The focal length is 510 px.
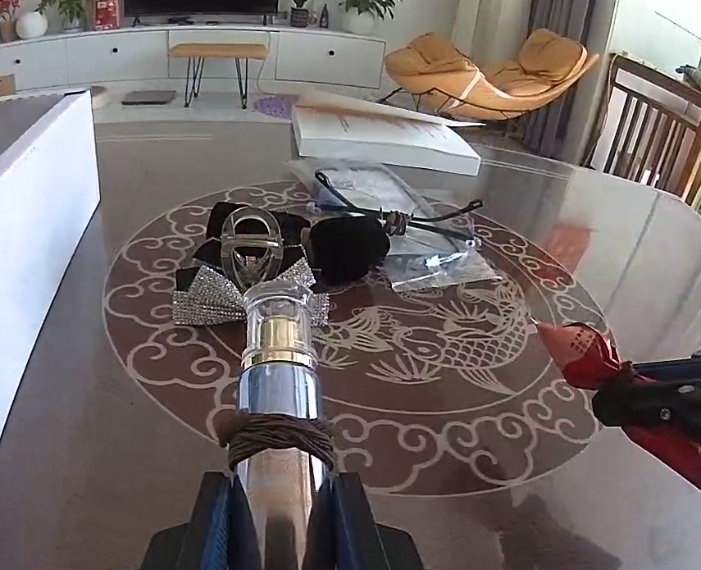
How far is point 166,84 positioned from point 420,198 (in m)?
2.62

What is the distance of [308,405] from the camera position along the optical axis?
123mm

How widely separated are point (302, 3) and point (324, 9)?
0.13 metres

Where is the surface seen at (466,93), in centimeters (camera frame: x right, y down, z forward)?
(49.0, -79.1, 194.5)

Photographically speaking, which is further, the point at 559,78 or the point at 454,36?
the point at 454,36

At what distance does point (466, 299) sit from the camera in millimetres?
349

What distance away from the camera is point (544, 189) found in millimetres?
591

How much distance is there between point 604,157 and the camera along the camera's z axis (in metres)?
2.34

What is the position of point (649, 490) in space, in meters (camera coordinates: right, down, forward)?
(0.174, 0.106, 0.232)

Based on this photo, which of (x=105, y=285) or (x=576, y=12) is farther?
(x=576, y=12)

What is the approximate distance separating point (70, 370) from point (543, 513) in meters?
0.25

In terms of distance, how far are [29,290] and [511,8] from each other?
2934mm

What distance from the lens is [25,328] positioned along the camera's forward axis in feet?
0.75

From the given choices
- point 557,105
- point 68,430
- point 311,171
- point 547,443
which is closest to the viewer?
point 68,430

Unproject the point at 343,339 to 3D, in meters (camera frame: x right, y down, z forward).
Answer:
(-0.004, 0.031, 0.291)

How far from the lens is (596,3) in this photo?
6.882ft

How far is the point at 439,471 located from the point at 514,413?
2.61 inches

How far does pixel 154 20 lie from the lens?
2.53m

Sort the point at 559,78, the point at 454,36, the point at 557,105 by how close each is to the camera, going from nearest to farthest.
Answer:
the point at 559,78 → the point at 557,105 → the point at 454,36

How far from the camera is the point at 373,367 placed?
274mm

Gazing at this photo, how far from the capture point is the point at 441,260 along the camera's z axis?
36.5 cm

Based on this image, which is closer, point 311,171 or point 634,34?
point 311,171

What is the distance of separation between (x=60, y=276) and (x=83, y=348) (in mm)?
73
